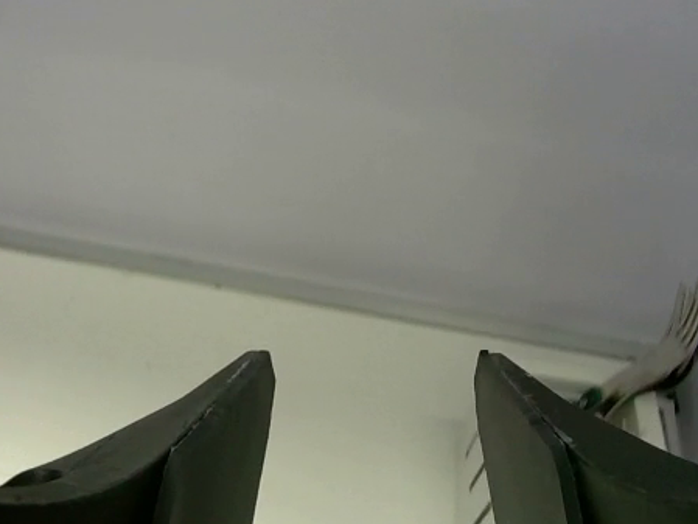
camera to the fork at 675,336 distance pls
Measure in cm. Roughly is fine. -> Approximately 37 cm.
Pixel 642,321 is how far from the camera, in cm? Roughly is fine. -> About 57 cm from the camera.
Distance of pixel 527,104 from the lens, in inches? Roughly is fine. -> Maybe 17 in.
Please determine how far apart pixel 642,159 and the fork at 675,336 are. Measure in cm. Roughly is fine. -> Roughly 14 cm in a straight line.
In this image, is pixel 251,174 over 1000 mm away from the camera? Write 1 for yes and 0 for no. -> 0
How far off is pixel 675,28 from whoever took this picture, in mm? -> About 365 mm from the camera.
